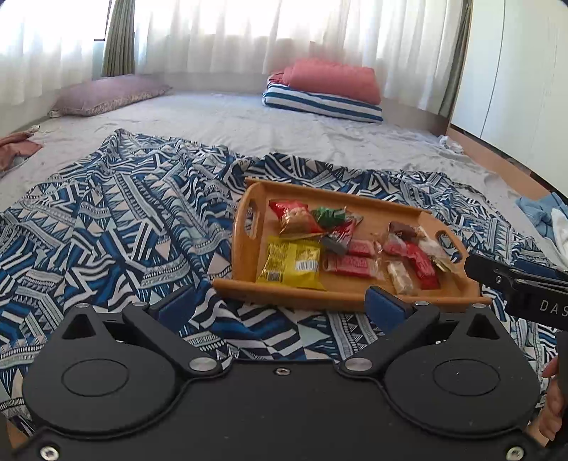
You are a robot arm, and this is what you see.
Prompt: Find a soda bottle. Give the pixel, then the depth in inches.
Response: I can't see the soda bottle here.

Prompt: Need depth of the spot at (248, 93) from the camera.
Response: It's roughly 60.4 inches from the lens.

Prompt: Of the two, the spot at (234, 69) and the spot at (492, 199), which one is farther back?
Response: I'd go with the spot at (234, 69).

